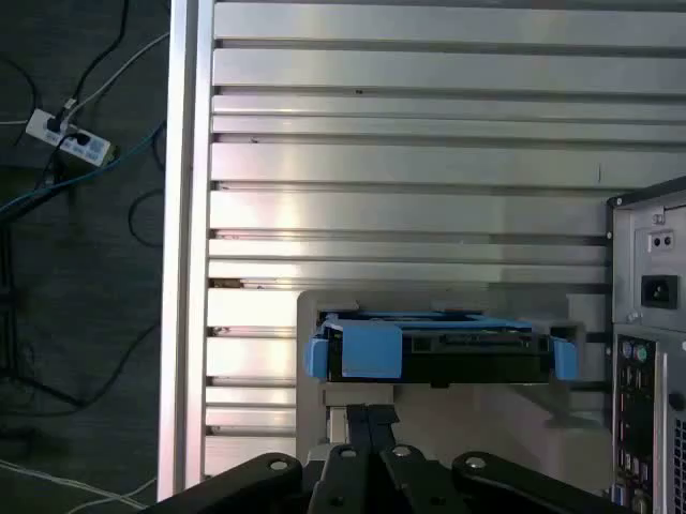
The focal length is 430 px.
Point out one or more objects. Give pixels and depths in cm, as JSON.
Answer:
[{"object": "disk", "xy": [444, 352], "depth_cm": 19.1}, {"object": "power strip", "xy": [70, 140], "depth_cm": 116.3}, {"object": "slatted metal table", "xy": [407, 140], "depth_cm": 35.4}]

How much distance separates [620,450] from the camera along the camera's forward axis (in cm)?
32.5

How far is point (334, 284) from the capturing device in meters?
0.35

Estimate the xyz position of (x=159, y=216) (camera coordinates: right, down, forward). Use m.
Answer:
(-0.507, -0.126, 1.185)

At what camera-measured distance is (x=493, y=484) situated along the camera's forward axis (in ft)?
0.34

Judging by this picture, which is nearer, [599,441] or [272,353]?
[599,441]

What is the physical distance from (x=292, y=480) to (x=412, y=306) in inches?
9.63

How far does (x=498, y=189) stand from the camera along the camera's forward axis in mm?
352

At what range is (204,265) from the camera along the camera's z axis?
0.35 m

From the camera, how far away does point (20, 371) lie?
3.801 ft

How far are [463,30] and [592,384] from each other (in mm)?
314

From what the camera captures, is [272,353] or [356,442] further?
[272,353]

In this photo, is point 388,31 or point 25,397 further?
point 25,397

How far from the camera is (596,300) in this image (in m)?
0.35

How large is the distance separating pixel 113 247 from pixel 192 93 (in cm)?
97.4

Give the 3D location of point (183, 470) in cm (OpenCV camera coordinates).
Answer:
(-12.8, 17.0, 34.4)

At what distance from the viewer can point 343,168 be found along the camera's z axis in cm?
35.2

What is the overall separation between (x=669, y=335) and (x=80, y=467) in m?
1.38
